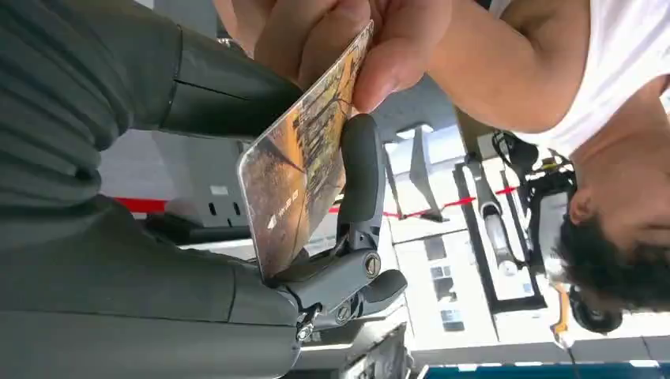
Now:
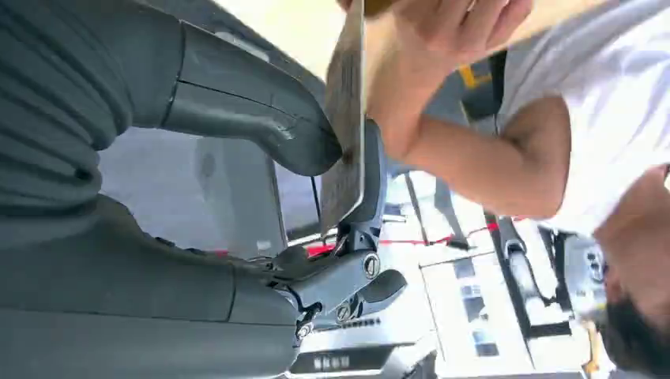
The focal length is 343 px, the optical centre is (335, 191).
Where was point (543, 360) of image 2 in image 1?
[508, 333]
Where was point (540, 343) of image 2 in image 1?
[506, 316]
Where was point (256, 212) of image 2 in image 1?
[211, 155]
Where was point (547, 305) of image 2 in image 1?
[519, 268]
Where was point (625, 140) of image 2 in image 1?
[645, 18]
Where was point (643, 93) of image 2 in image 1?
out of view
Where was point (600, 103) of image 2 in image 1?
out of view
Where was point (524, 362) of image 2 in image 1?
[489, 335]
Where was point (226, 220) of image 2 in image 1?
[176, 162]
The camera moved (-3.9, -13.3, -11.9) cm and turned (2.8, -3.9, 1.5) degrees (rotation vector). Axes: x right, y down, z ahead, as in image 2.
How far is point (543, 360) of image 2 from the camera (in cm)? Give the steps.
Match in image 1: (508, 333)
Lens distortion: small
Without the rotation = (508, 333) rotated by (-2.8, 3.9, -1.5) degrees = (547, 354)
Disparity in y = 354 - 360 = -6 px, too small to triangulate
Estimated depth ≈ 376.5 cm
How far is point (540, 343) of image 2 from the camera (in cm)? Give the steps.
Match in image 1: (506, 316)
Lens distortion: small
Without the rotation = (506, 316) rotated by (-2.8, 3.9, -1.5) degrees = (544, 335)
Disparity in y = 335 - 343 = -8 px, too small to triangulate
Estimated depth ≈ 382.9 cm
